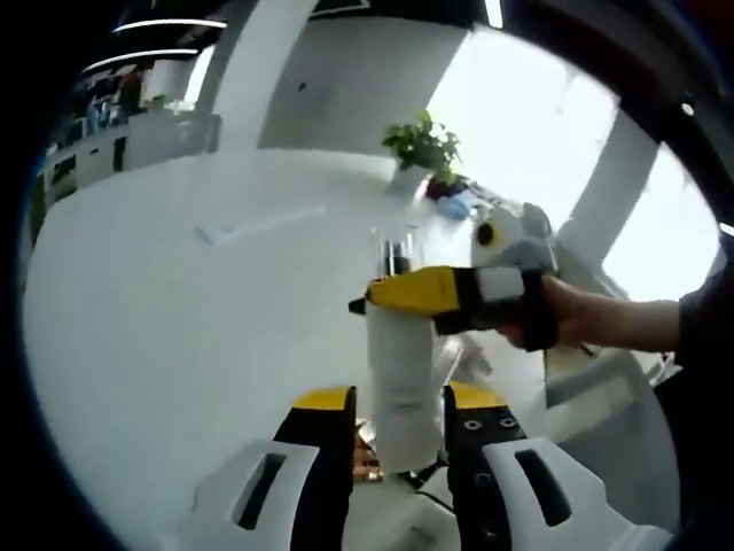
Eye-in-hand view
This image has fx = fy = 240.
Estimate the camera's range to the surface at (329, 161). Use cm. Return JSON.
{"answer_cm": 100.6}
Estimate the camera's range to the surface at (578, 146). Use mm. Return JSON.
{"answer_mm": 1518}
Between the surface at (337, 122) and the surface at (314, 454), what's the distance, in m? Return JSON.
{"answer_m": 2.864}
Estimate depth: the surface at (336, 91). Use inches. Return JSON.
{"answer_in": 79.6}
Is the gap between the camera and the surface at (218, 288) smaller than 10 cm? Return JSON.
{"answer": false}
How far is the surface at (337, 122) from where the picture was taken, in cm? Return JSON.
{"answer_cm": 220.9}
